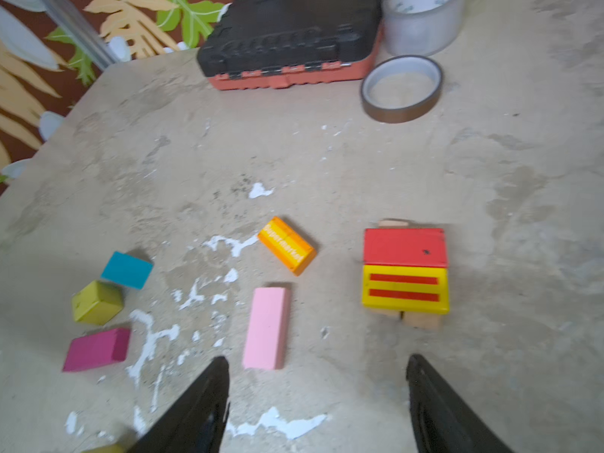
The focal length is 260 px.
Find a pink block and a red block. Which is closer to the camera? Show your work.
Pink block: pixel (270, 304), depth ≈ 22.0 cm
Red block: pixel (393, 246), depth ≈ 19.7 cm
Compare the depths: 19.7 < 22.0
Answer: red block
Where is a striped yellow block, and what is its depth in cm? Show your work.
Position in the image: (403, 288)
Edges: (363, 287), (448, 291)
Span in the image = sqrt((448 - 363)^2 + (291 - 287)^2) = 85 px
Physical span ≈ 5.7 cm
Distance = focal length * physical span / span in the image = 260 * 5.7 / 85 = 17.4 cm
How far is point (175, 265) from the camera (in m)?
0.288
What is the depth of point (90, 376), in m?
0.256
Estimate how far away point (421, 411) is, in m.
0.072
